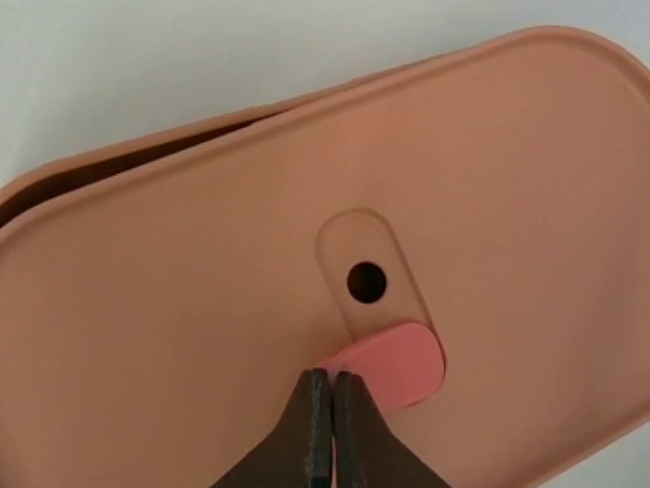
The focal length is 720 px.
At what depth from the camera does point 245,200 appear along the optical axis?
6.29 inches

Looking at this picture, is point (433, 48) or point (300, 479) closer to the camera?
point (300, 479)

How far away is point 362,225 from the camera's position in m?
0.165

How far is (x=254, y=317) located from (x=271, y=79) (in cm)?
8.1

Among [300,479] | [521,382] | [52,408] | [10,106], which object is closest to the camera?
[300,479]

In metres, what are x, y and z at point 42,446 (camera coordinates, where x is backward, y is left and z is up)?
(-0.147, 0.059, -0.042)

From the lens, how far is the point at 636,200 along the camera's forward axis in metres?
0.178

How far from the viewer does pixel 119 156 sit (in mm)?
173

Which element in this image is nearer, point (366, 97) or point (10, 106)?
point (366, 97)

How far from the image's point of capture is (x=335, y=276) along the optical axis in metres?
0.162

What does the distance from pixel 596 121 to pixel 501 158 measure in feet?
0.090

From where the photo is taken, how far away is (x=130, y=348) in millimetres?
152

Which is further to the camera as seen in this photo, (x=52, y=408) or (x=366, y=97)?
(x=366, y=97)

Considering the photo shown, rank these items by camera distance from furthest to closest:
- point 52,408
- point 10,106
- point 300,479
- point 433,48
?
point 433,48
point 10,106
point 52,408
point 300,479

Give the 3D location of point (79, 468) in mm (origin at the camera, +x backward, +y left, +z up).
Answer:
(-148, 52, -47)

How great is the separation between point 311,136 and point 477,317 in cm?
5.7

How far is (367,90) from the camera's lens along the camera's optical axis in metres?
0.168

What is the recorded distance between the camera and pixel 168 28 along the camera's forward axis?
0.666 feet

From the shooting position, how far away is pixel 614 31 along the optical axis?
0.241 meters

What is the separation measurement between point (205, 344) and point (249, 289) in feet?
0.050

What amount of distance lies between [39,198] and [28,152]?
0.030 metres

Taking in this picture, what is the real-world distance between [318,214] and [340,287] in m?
0.017

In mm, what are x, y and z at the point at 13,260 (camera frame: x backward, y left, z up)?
(-148, 64, -3)
